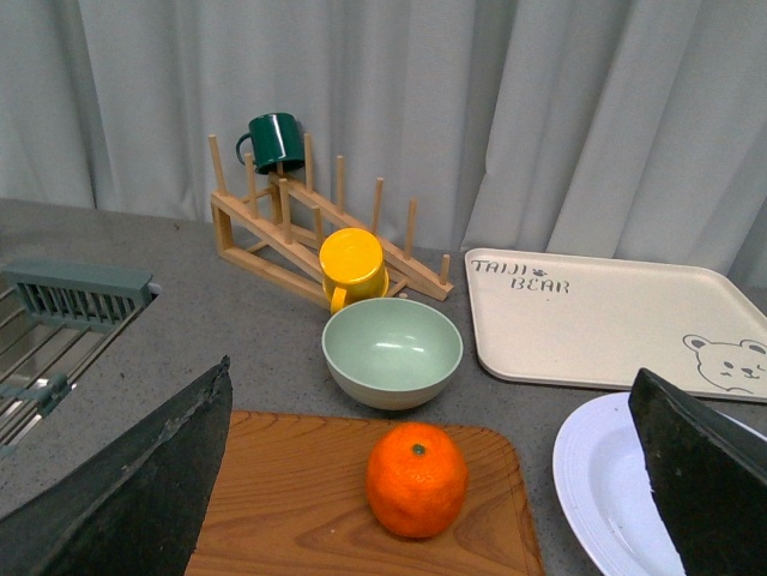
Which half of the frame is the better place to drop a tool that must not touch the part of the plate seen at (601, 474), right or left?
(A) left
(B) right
A
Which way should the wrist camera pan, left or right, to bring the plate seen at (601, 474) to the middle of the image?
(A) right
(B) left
A
